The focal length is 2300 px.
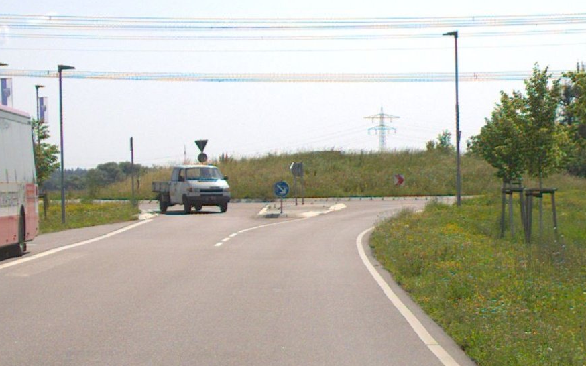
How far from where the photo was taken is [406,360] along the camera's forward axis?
62.3ft

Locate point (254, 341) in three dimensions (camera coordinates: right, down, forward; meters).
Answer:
(-0.35, 1.43, 20.91)

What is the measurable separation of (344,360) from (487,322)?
152 inches

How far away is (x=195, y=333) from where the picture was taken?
2190 cm

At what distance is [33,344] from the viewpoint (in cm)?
2010

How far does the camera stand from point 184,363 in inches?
732

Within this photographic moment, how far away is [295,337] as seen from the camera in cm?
2136

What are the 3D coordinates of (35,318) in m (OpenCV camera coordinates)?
(-2.71, 1.42, 24.17)

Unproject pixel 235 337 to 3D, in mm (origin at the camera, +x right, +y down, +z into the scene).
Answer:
(-540, 1424, 21276)

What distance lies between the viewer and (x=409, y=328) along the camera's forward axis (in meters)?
23.0

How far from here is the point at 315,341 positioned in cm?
2107

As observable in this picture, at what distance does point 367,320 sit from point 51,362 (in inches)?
238

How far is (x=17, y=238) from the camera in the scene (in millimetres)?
41343

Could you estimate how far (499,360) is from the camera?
1879 centimetres
